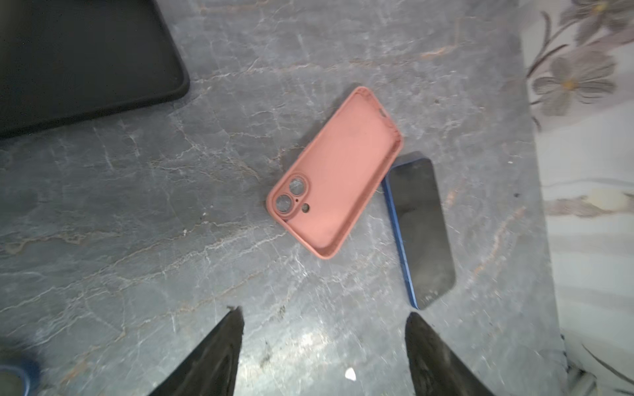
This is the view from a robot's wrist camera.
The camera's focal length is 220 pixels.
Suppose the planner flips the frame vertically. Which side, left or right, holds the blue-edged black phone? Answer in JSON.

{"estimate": "right"}

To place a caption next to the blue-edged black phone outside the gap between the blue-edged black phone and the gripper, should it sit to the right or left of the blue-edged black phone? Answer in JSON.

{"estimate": "right"}

